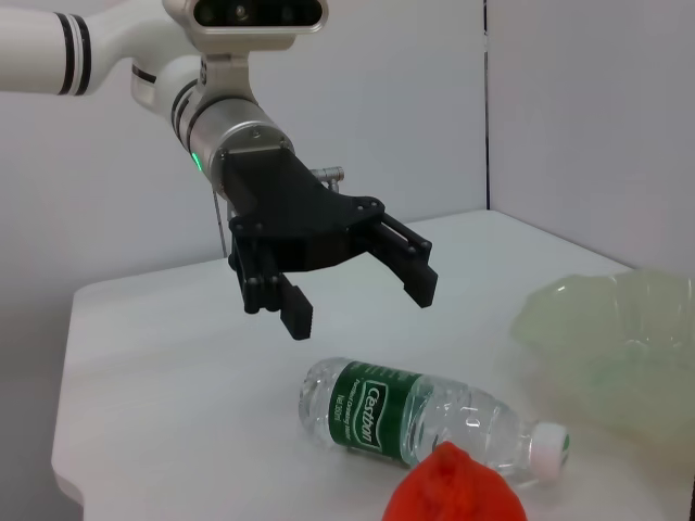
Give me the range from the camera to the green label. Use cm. The green label has a depth from the camera of 43 cm.
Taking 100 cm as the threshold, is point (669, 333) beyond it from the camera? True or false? False
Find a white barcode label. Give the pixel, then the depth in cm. There isn't a white barcode label in this view.
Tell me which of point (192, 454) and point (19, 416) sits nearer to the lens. In this photo, of point (192, 454) and point (19, 416), the one closer to the camera is point (192, 454).
